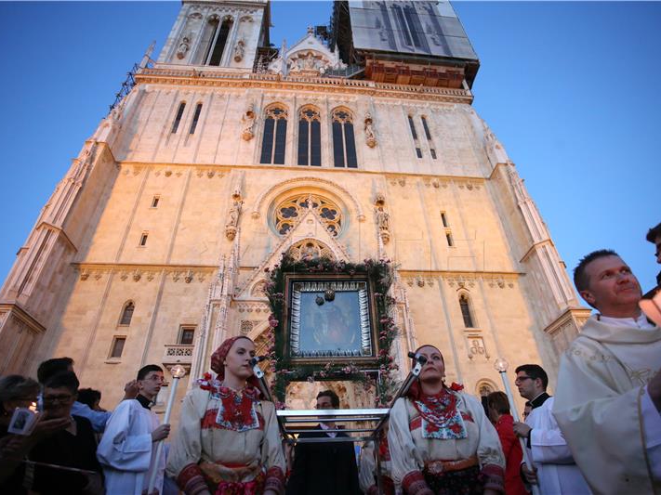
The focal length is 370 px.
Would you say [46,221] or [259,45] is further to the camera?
[259,45]

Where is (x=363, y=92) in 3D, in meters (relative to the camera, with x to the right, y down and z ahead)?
(1.76, -8.37, 19.84)

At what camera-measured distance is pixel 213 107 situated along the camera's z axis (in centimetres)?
1794

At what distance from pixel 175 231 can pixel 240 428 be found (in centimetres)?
1174

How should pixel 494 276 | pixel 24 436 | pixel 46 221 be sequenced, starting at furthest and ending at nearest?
pixel 494 276 → pixel 46 221 → pixel 24 436

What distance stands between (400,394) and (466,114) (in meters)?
19.6

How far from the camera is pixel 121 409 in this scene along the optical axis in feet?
11.2

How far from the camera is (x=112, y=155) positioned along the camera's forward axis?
48.0 feet

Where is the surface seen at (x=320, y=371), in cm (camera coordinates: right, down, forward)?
(-12, 153, 452)

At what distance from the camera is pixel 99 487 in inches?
107

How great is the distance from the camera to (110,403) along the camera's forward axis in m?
9.60

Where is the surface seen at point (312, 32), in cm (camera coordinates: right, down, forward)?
(-129, -1590, 2719)

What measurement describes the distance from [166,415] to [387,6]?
94.3 ft

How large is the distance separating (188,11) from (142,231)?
60.5 ft

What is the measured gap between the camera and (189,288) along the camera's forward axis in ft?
39.0

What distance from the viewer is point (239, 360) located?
115 inches

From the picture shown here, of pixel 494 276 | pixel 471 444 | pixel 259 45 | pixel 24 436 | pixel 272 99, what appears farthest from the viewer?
pixel 259 45

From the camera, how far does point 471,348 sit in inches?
457

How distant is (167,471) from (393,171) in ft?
49.2

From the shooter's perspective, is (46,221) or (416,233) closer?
(46,221)

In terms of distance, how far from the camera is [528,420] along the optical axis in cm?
334

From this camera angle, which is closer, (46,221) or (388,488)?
(388,488)

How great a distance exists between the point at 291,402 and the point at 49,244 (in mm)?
8432
